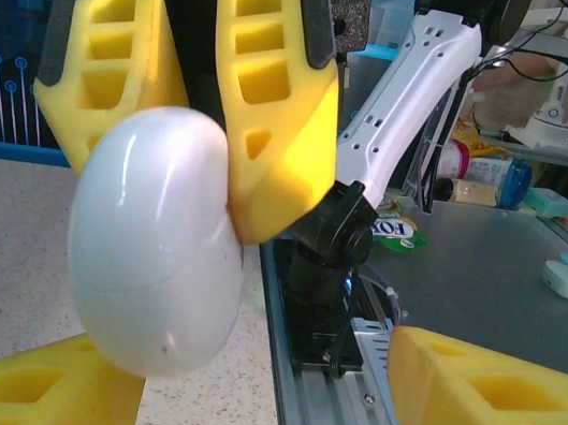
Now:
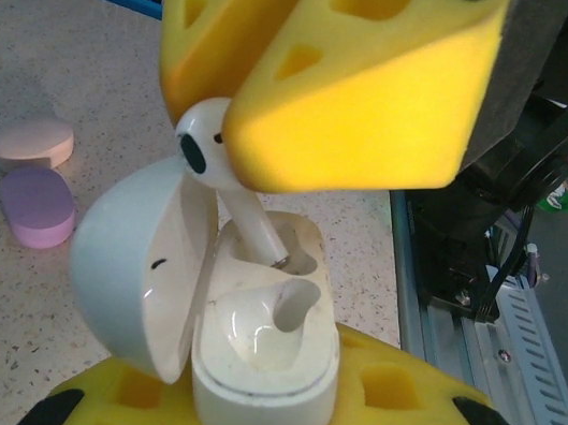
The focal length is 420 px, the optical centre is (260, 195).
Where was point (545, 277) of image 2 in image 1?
[405, 314]
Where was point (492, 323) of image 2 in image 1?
[359, 371]
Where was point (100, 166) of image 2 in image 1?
out of view
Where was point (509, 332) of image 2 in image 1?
[374, 374]
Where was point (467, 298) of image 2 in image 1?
[329, 356]
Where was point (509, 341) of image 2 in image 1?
[375, 384]
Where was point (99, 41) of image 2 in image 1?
out of view
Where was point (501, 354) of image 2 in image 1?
[366, 398]
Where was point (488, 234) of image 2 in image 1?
[348, 291]
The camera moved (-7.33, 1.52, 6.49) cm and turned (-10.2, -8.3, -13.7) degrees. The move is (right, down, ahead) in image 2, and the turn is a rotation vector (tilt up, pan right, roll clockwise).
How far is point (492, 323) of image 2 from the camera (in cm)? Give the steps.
Match in image 1: (359, 371)
Lens distortion: small
Without the rotation = (359, 371) rotated by (10.2, 8.3, 13.7) degrees = (382, 318)
Shift in x = 382 - 492 = -110 px
Pixels from centre = 382 - 260 = 122 px
Depth = (focal length * move right - pixels from centre * move ahead) / shift = (420 * (-7.33) - 122 * 6.49) / (-110) = (-3078.6 - 791.78) / (-110) = -3870.38 / (-110) = 35.2 cm
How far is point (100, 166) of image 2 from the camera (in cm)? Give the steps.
Match in image 1: out of view, so can't triangulate
Estimated depth ~ 34.3 cm
